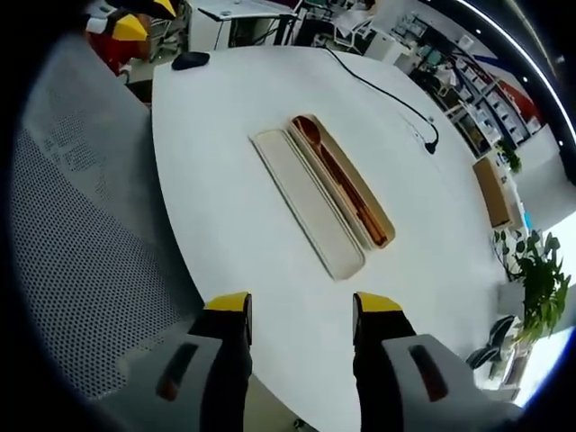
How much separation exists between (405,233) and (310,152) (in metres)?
0.204

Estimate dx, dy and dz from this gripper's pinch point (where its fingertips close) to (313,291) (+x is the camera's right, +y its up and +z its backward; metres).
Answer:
(0.008, -0.039, -0.083)

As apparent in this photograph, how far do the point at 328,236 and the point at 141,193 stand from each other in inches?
10.26

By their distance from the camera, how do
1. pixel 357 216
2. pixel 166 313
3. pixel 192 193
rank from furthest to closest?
pixel 357 216
pixel 192 193
pixel 166 313

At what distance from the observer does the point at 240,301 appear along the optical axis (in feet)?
0.289

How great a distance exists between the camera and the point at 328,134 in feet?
0.932

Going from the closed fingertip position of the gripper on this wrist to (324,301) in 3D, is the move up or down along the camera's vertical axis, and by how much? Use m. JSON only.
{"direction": "down", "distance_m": 0.052}

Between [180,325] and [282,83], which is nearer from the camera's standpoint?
[180,325]

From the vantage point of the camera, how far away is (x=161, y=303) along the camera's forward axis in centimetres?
15.4

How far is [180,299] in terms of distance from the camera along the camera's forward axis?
0.547 ft

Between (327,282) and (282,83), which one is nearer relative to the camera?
(327,282)

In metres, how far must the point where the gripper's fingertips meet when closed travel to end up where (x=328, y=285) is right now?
0.100

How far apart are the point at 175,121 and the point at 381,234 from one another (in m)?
0.366

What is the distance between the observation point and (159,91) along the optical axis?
0.864ft

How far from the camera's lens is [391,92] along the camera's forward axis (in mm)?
527

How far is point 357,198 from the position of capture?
25.8cm

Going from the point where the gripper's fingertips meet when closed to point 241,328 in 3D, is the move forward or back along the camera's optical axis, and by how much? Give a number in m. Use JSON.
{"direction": "back", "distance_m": 0.059}

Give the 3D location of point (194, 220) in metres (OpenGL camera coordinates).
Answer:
(-0.122, -0.012, -0.203)

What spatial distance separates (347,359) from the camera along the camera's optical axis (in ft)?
0.603

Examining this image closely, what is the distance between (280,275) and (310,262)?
0.041 metres

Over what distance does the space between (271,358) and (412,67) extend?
482.0cm

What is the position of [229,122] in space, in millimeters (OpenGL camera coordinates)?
(-109, 143, -272)

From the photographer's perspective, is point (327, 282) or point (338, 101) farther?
point (338, 101)

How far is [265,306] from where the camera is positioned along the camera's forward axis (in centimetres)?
18.9

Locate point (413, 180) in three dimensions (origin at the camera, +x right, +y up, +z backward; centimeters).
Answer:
(24.4, 6.4, -34.5)

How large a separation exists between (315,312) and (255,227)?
124 mm

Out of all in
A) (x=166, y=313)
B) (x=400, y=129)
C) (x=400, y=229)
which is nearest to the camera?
(x=166, y=313)
